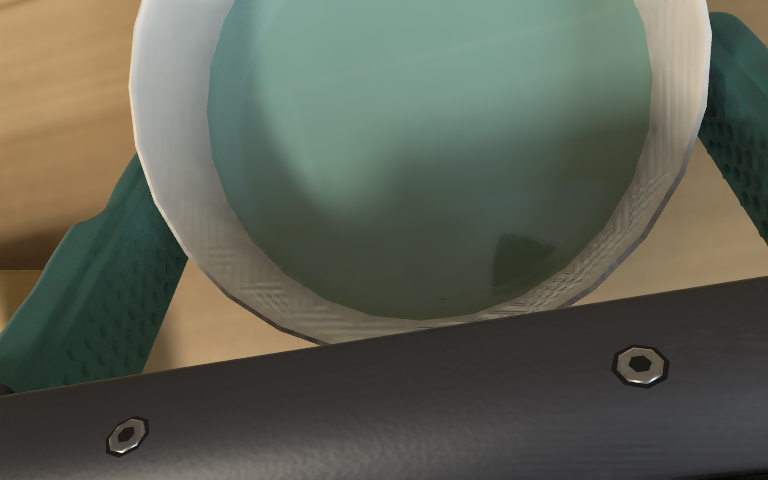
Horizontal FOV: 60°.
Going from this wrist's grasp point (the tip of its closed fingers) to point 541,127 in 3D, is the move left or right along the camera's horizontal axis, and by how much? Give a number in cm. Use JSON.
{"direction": "right", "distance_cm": 2.4}

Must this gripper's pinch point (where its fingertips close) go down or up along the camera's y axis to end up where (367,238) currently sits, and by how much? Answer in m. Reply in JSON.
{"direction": "down", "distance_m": 0.026}

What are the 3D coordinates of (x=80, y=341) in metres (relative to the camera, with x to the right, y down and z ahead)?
(-0.050, 0.017, 0.110)

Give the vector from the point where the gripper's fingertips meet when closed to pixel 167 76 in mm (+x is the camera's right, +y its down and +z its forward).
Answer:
(-52, -7, -15)

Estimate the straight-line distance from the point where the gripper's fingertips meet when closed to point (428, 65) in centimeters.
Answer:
1.4

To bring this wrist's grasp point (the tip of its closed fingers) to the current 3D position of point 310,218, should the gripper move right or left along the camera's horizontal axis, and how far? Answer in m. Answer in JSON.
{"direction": "left", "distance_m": 0.024}

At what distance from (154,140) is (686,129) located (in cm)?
9.6

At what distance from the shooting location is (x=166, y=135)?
0.134m

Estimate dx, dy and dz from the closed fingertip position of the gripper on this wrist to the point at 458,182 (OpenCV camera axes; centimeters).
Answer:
(0.8, 1.5, -1.2)

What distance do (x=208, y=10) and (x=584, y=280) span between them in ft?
0.316

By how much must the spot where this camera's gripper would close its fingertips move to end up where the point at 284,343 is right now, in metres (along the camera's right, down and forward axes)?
(-0.037, 0.057, 0.042)

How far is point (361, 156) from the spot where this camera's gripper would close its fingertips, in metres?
0.017

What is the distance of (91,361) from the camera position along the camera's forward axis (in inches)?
4.34

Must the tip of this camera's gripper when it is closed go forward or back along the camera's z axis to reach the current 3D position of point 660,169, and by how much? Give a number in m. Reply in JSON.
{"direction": "back", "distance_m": 0.036}

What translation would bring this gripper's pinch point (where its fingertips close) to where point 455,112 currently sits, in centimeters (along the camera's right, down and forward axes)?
(0.7, 0.0, -1.1)

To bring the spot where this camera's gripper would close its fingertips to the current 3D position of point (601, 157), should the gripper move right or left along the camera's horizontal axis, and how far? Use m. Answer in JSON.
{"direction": "right", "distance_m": 0.035}

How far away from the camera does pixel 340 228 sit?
14.3 centimetres

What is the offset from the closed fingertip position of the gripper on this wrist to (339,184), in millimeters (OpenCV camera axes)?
(-17, 15, -7)

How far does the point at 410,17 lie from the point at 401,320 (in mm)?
64

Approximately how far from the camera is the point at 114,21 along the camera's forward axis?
0.678ft
